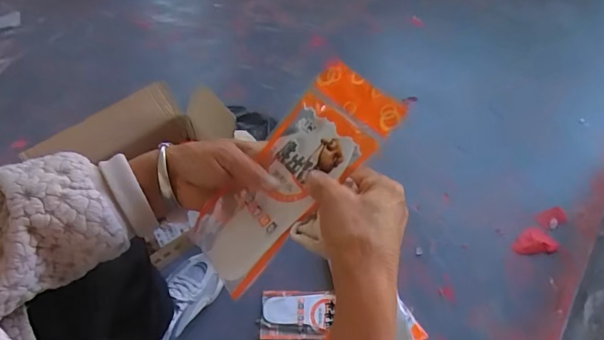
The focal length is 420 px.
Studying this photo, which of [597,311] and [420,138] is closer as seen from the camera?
[597,311]

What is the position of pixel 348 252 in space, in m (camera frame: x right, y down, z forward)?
(0.029, 0.052, 0.261)

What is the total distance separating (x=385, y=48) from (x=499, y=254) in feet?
2.54

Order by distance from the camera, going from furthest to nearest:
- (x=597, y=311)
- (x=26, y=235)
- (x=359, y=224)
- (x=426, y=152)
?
(x=426, y=152)
(x=597, y=311)
(x=26, y=235)
(x=359, y=224)

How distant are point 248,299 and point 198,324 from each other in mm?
95

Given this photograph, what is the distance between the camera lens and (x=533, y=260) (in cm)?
80.6

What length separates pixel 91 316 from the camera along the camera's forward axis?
377mm

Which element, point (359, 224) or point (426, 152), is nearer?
point (359, 224)

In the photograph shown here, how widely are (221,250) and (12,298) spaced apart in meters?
0.16

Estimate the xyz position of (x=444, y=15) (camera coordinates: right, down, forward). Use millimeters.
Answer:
(452, -492, 1340)

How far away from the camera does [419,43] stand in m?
1.34

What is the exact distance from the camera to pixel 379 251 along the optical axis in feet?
0.85

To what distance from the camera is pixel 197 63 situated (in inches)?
46.59

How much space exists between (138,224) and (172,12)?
112.7 cm

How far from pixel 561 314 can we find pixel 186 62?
1075mm

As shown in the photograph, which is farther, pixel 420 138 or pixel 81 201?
pixel 420 138

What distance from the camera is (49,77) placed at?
3.851 feet

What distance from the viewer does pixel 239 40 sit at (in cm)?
117.9

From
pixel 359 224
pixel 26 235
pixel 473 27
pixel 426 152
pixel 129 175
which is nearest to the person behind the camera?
pixel 359 224

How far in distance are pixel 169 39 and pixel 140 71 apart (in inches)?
5.39

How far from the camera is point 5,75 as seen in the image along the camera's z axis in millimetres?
1149

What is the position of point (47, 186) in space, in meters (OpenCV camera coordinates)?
(-0.189, 0.012, 0.305)

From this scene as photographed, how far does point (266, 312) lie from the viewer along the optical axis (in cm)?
73.8
